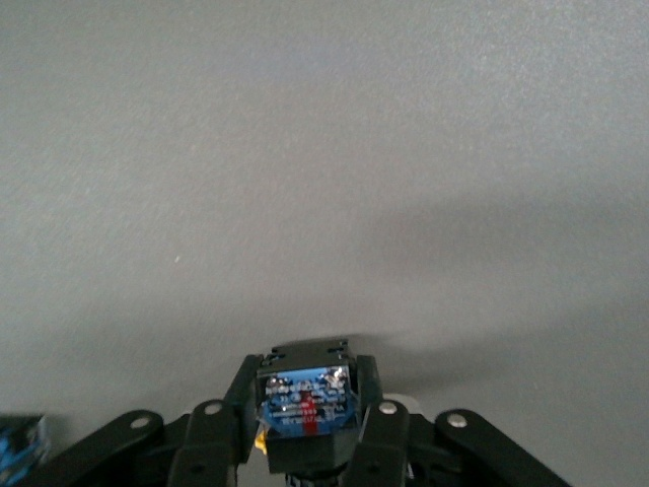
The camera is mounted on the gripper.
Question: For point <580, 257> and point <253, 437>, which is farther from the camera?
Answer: That's point <580, 257>.

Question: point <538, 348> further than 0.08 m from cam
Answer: yes

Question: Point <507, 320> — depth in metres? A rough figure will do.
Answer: It's 0.17 m away.

